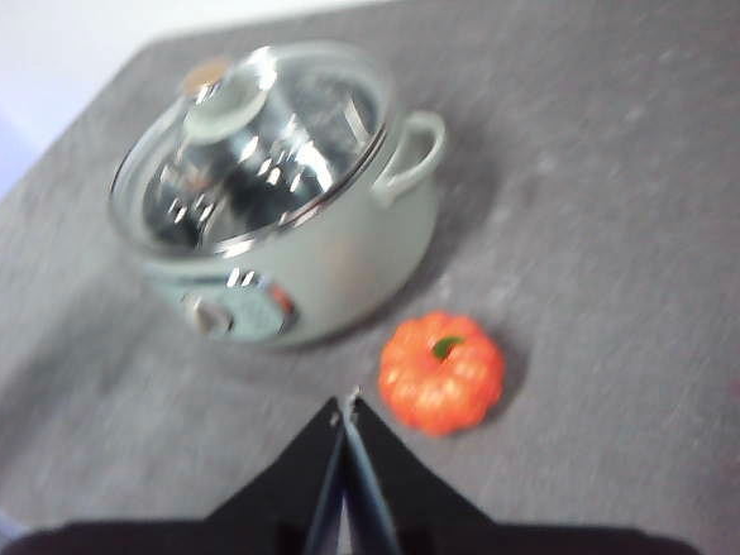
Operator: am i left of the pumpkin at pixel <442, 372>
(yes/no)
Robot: Yes
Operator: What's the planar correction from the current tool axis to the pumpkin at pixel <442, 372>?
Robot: Right: 0.061m, down: 0.098m
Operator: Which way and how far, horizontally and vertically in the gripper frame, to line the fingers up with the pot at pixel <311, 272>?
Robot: Left: 0.022m, down: 0.050m
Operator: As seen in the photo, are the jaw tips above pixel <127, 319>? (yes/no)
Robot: No
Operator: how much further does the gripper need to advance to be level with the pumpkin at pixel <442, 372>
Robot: 0.201m
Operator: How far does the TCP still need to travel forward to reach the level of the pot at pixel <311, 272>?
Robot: 0.254m
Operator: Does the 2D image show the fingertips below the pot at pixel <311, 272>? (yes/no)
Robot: Yes
